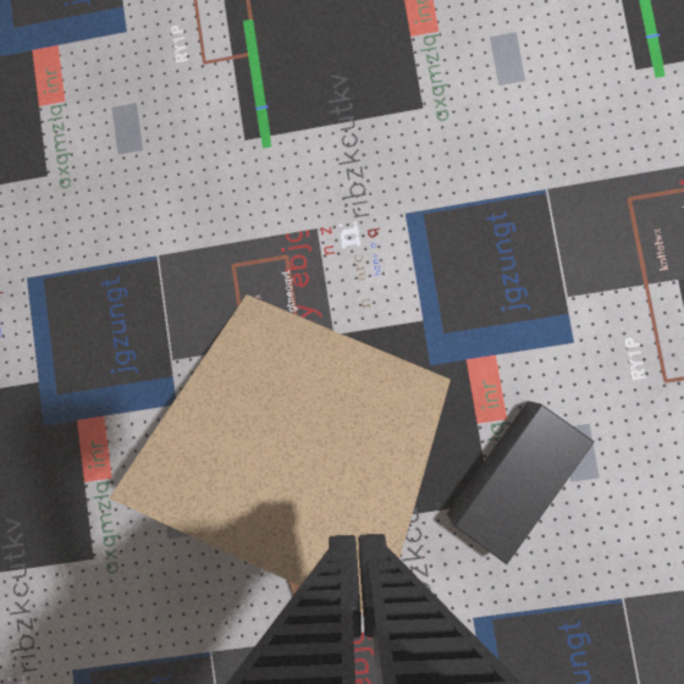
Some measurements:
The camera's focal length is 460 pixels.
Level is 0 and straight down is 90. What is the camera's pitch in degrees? about 86°
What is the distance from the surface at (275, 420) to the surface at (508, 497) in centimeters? about 13.4 cm
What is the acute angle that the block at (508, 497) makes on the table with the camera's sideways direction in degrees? about 54°
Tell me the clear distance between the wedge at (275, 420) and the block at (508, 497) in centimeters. about 2.8 cm
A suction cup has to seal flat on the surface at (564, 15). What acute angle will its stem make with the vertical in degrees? about 0°
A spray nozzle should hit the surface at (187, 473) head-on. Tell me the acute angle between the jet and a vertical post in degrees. about 32°
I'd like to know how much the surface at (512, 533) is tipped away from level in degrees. about 0°
